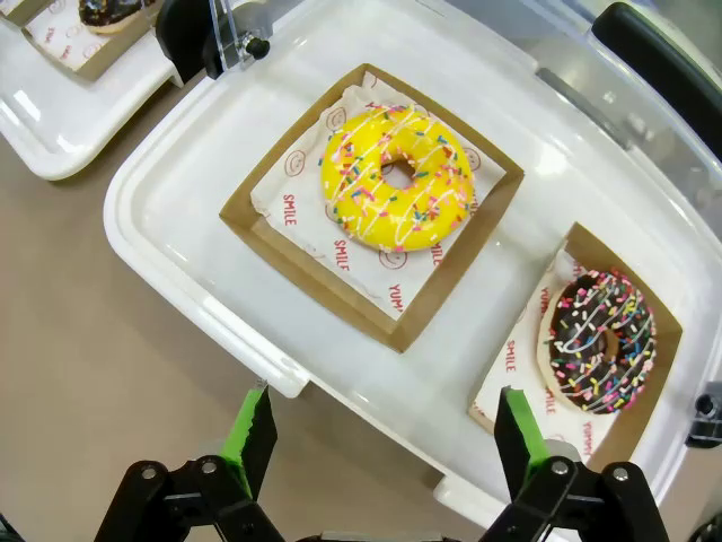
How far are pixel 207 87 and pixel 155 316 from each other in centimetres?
15.4

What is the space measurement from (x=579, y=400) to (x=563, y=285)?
2.94 inches

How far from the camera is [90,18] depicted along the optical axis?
0.246m

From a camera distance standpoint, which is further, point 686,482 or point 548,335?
point 686,482

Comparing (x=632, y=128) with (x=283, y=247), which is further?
(x=632, y=128)

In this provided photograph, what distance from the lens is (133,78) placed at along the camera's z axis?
0.253 m

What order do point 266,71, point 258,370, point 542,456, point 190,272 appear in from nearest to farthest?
point 542,456
point 258,370
point 190,272
point 266,71

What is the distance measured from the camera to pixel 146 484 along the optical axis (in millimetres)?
87

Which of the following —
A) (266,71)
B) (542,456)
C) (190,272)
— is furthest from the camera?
(266,71)

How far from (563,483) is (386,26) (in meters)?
0.321

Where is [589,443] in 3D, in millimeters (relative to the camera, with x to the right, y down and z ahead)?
(161, 115, 244)

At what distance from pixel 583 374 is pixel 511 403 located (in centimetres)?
12.1

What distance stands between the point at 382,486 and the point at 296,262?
149 mm

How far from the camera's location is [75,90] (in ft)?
0.824

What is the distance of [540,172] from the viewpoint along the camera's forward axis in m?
0.276

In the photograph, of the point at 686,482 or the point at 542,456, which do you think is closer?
the point at 542,456

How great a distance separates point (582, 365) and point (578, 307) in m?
0.035

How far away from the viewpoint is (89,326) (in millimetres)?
233

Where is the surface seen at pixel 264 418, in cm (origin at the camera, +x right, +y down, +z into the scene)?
(-3.4, 4.8, 13.6)

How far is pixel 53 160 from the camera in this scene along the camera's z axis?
0.224 metres

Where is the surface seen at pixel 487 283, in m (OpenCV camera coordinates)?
(0.082, 0.003, 0.257)

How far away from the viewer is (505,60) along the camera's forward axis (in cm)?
28.5

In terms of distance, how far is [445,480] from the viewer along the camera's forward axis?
21.7 cm
